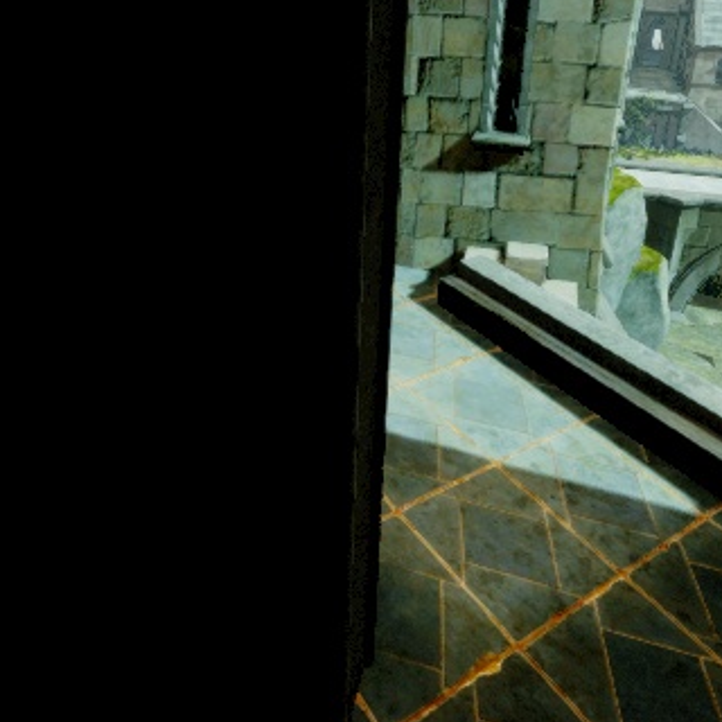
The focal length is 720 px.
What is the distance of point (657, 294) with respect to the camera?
16.8 meters

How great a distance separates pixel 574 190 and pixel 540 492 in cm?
291

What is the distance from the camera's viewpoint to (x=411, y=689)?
331 centimetres

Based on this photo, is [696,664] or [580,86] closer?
[696,664]

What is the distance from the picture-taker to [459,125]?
589 centimetres

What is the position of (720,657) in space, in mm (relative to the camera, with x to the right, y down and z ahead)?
(1612, 1273, 3418)

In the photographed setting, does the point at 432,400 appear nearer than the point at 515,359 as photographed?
Yes

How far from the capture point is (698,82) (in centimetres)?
5102

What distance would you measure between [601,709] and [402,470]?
1.58 meters

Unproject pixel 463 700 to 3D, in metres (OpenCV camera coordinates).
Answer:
(0.44, 1.35, 3.27)

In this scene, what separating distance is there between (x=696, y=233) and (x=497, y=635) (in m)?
26.1

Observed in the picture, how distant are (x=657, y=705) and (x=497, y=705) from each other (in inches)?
26.2

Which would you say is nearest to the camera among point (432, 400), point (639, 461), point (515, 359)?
point (639, 461)

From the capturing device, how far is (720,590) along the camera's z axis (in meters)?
3.71

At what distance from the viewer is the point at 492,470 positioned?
14.4 ft

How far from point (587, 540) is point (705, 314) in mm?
27209

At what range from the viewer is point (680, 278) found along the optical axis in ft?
88.2

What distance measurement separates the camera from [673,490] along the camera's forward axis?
168 inches

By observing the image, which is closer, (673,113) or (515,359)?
(515,359)

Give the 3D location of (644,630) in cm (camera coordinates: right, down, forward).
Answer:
(132, 119, 353)

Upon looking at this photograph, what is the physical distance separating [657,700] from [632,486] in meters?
1.28

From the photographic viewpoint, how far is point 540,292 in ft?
18.1

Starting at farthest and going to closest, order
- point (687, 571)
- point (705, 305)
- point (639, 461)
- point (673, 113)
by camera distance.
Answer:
point (673, 113) → point (705, 305) → point (639, 461) → point (687, 571)
